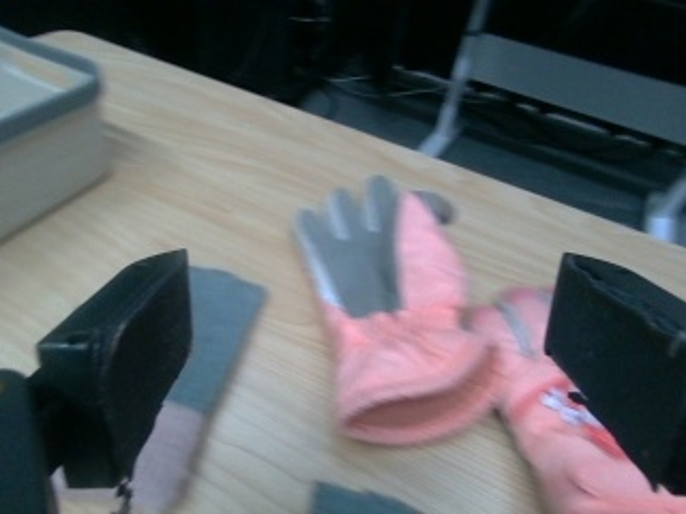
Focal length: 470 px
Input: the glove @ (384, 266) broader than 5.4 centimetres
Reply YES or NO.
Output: YES
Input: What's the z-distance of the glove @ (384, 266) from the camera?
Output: I'd say 30.6 centimetres.
